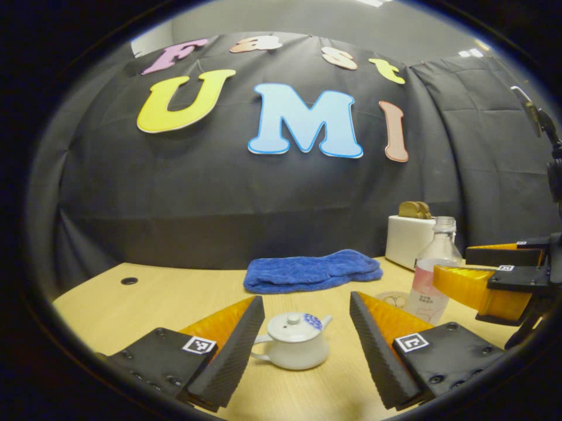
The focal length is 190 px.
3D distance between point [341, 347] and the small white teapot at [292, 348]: 4.0 inches
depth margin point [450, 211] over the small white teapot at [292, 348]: 16.4 inches
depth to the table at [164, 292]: 13.9 inches
